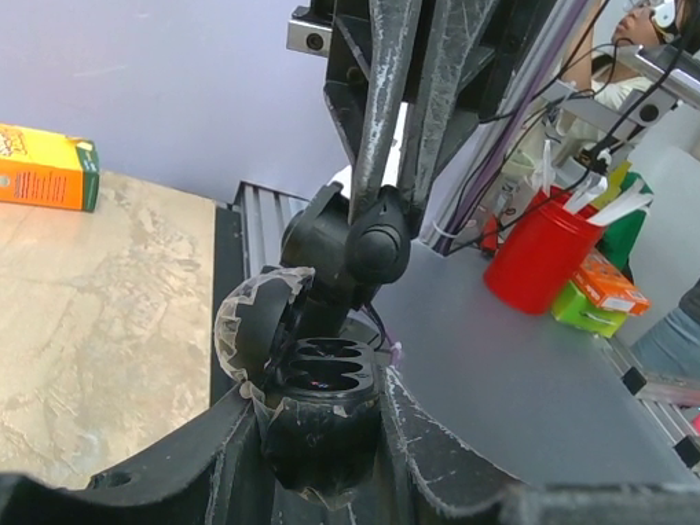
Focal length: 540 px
Question: Pixel column 299, row 336 is how far from pixel column 680, row 237 (cm)? Round it. Answer in a sentence.
Answer: The distance of pixel column 680, row 237 from pixel column 299, row 336 is about 271 centimeters.

Question: What's the distance from my viewpoint to pixel column 564, row 337 (cm)? Round it. Answer in a sentence.
Answer: The camera sees pixel column 564, row 337 at a depth of 74 centimeters.

Question: Estimate the distance between the camera and pixel column 576, row 179. Report lengths in cm. Round it. Tell me briefly.
Answer: Pixel column 576, row 179 sits 70 centimeters from the camera.

Question: the depth at pixel column 299, row 336 (cm)? Round it. Answer in a sentence.
Answer: The z-distance from the camera to pixel column 299, row 336 is 13 centimeters.

Question: What is the depth value of pixel column 680, row 237 (cm)? Round it. Answer in a sentence.
Answer: The distance between the lens and pixel column 680, row 237 is 238 centimeters.

Question: Could you estimate how far pixel column 571, row 239 is from the camera (cm)? Round it. Answer in a sentence.
Answer: The picture puts pixel column 571, row 239 at a depth of 70 centimeters.

